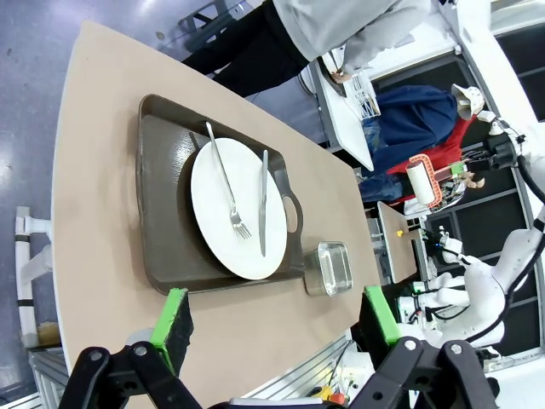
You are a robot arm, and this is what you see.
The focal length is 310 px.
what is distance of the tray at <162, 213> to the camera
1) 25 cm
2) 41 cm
2
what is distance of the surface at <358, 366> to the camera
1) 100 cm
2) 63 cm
1
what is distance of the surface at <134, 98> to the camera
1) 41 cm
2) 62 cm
1
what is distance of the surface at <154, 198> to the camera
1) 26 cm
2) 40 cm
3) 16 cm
2
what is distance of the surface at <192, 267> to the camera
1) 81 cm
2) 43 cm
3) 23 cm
2
